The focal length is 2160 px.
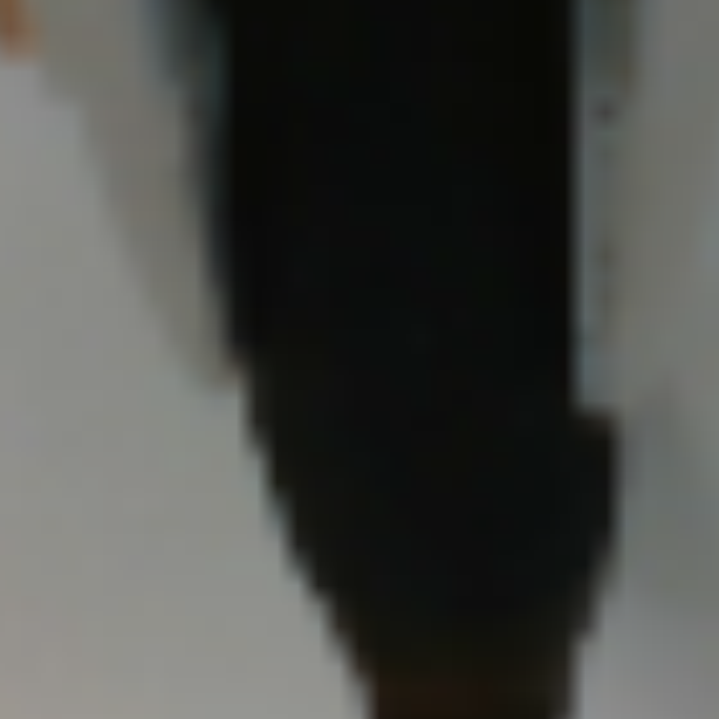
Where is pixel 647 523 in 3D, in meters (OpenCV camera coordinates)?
(0.040, 0.023, 0.303)

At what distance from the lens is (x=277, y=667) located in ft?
1.022

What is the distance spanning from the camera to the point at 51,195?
26.5cm

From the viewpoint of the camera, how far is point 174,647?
31.0 cm

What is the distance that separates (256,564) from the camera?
0.986 feet

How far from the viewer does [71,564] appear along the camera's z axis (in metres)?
0.302

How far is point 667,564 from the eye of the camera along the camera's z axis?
307 mm

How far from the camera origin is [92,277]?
0.273 m

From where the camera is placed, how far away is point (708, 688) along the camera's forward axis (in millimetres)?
320

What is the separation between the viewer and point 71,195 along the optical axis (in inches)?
10.44
